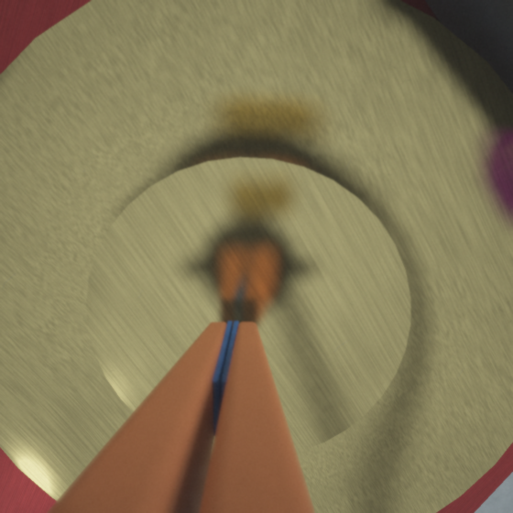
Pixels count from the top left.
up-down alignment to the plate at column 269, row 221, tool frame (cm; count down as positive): -5
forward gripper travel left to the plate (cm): 1
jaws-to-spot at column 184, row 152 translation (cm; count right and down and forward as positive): -2, -7, +1
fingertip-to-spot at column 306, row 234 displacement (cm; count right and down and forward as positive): +3, -4, +1
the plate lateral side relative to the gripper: right
